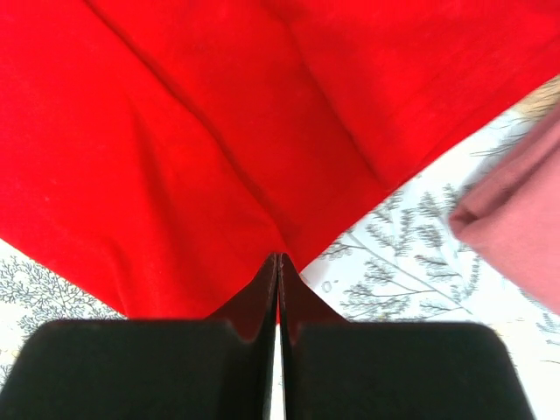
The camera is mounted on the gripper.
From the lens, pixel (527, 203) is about 13.2 centimetres away.
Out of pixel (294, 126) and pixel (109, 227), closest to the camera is pixel (294, 126).
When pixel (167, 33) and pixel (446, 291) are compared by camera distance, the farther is pixel (446, 291).
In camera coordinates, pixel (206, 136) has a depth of 14.7 centimetres.
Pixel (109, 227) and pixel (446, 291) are 17.6 centimetres apart.
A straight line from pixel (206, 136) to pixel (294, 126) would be 3.8 centimetres long.
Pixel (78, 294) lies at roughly 18.6 centimetres from the camera.
